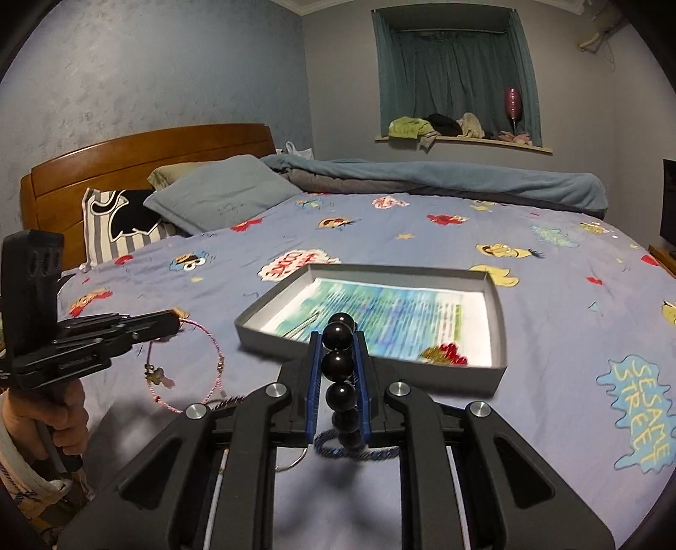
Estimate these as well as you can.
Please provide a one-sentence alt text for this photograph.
A gripper holds a string of shiny black beads in front of a shallow grey box on a bed with cartoon-patterned bedding.
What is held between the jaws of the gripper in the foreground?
A string of black beads
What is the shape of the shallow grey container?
Rectangular
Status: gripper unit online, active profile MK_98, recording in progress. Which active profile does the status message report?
The active profile reported is MK_98.
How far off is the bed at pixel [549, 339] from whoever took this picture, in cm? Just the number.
22.1
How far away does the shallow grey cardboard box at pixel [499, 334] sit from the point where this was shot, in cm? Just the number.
22.4
